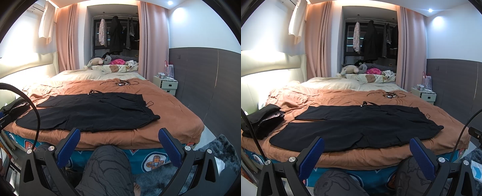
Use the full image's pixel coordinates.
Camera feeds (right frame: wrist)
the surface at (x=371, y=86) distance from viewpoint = 1.55m.
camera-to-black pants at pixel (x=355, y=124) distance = 0.51m.
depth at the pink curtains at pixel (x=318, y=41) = 1.57m.
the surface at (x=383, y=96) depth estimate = 1.05m.
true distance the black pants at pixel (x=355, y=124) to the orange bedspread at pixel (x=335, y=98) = 0.50m.
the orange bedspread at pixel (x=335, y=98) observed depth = 0.94m.
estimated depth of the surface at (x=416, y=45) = 1.70m.
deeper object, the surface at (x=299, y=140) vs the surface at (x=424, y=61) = The surface at (x=424, y=61).
